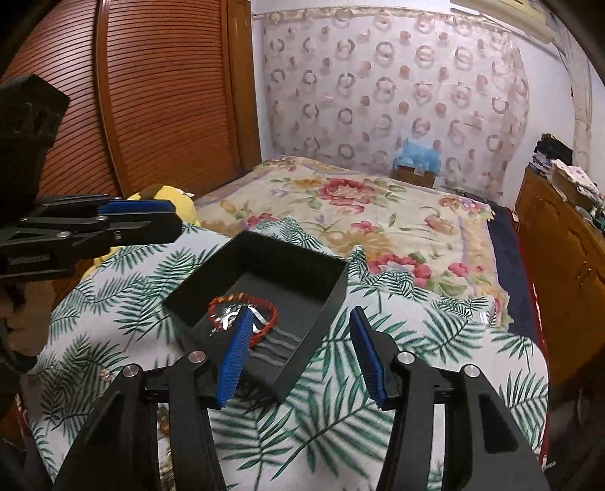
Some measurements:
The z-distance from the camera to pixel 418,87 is 1.3 m.
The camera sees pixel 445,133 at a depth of 1.4 m.
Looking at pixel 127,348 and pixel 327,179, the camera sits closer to pixel 127,348.
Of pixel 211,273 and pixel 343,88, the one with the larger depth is pixel 343,88.
